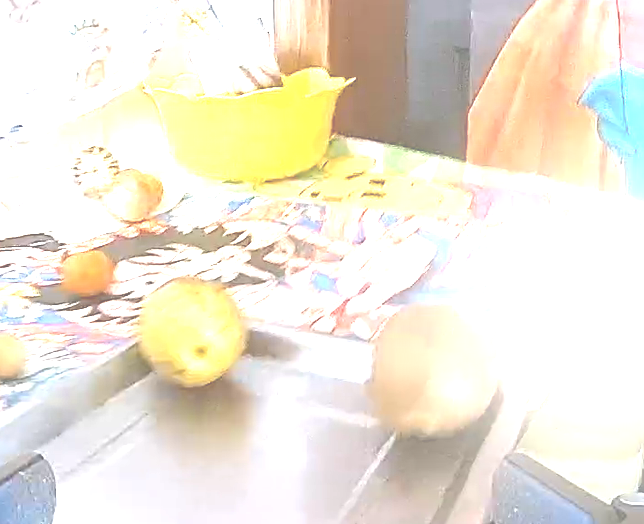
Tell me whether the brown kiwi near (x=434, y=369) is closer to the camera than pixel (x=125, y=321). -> yes
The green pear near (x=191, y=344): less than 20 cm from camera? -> no
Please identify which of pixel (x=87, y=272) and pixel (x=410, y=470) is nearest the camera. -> pixel (x=410, y=470)
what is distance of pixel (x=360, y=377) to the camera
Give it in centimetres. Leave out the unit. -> 32.5
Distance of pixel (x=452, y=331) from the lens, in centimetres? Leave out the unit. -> 27.4
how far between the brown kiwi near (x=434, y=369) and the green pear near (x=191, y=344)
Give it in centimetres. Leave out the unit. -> 10.9
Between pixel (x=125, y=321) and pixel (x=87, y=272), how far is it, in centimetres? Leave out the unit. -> 4.9
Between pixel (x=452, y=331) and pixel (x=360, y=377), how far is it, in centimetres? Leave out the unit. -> 6.8
